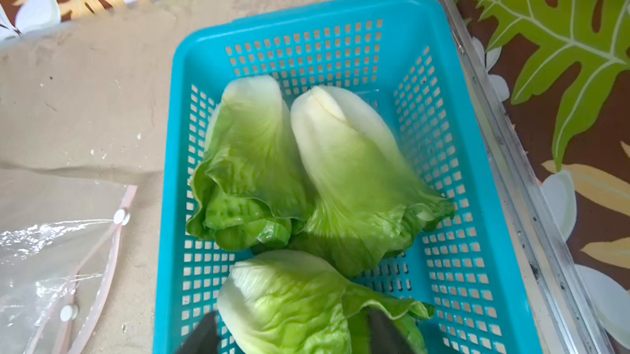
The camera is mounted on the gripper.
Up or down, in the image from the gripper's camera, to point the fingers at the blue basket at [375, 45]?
up
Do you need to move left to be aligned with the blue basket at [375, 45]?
no
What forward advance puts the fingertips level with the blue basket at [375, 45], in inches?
10.4
